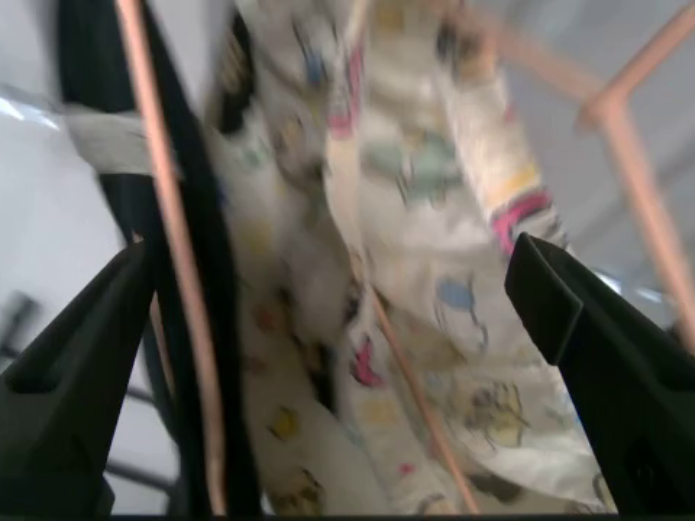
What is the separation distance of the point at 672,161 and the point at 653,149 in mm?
52

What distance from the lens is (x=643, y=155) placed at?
3.534 feet

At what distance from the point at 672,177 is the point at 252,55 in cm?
114.6

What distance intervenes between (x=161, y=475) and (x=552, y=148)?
1.106m

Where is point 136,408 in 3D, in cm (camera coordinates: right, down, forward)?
(-45.4, 32.1, 97.1)

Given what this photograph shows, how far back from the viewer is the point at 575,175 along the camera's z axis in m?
1.159

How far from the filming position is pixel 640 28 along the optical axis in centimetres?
84.0

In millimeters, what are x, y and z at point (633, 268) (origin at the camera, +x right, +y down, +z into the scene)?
(801, 22, 1394)

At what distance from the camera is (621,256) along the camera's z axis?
1.376m

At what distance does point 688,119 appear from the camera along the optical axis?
3.236 feet

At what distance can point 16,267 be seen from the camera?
1031mm

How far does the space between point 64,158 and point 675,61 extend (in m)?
1.376

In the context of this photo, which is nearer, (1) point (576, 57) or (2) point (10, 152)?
(1) point (576, 57)

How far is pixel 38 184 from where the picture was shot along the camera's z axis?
1.135 meters

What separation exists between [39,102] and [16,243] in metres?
0.425

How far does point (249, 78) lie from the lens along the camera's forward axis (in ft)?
0.863

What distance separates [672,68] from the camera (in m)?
0.901

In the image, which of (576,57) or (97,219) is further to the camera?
(97,219)

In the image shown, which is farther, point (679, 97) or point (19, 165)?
point (19, 165)

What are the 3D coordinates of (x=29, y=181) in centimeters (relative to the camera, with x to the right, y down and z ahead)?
(-82.0, -20.5, 113.1)

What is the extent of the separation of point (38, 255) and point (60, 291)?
0.113 meters
